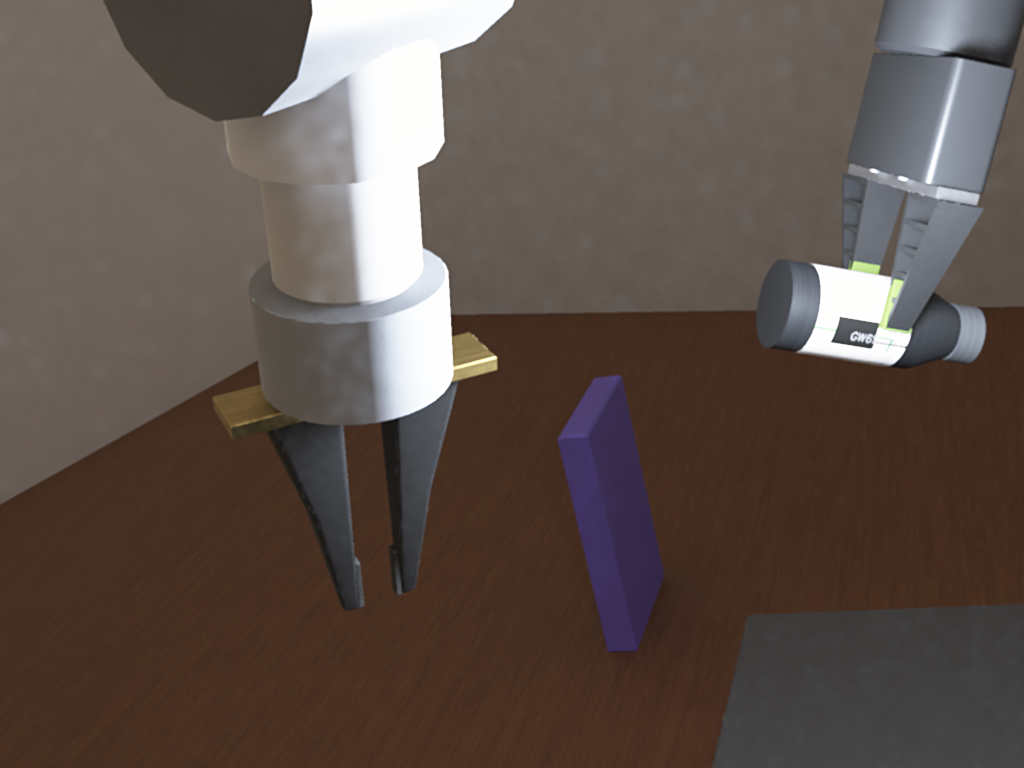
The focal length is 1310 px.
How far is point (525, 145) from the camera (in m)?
3.841
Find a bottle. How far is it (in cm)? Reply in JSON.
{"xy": [853, 319], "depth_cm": 64.5}
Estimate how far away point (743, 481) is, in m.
2.665
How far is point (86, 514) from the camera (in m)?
3.348
